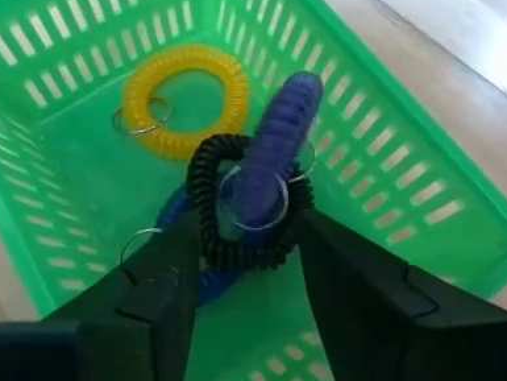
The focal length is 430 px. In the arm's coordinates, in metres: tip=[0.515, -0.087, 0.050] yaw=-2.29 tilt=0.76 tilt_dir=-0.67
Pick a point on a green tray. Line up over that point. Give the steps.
Green tray: at (28, 53)
Spot straight below the gripper: (255, 264)
Offset right in the image ≈ -0.080 m
Offset up in the image ≈ 0.071 m
Image right, in the arm's axes = (cos(yaw), sin(yaw)) = (cos(-2.29), sin(-2.29)) = (-0.659, -0.752)
Image up, in the arm's axes = (-sin(yaw), cos(yaw)) = (0.752, -0.659)
Move = offset right · image right + offset up · image up = -0.080 · (-0.659, -0.752) + 0.071 · (0.752, -0.659) = (0.106, 0.013) m
Target = tip + move = (0.515, -0.087) + (0.106, 0.013) = (0.621, -0.074) m
Length of the move = √(0.106² + 0.013²) = 0.107 m
Already lined up (within 0.02 m)? 0.107 ≥ 0.02, so no
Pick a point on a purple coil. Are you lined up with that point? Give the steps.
Purple coil: at (274, 149)
Spot straight below the gripper: (255, 264)
Offset right in the image ≈ 0.005 m
Offset up in the image ≈ 0.026 m
Image right, in the arm's axes = (cos(yaw), sin(yaw)) = (cos(-2.29), sin(-2.29)) = (-0.659, -0.752)
Image up, in the arm's axes = (-sin(yaw), cos(yaw)) = (0.752, -0.659)
Move = offset right · image right + offset up · image up = 0.005 · (-0.659, -0.752) + 0.026 · (0.752, -0.659) = (0.016, -0.021) m
Target = tip + move = (0.515, -0.087) + (0.016, -0.021) = (0.531, -0.108) m
Length of the move = √(0.016² + (-0.021)²) = 0.026 m
Lined up (within 0.02 m)? 0.026 ≥ 0.02, so no
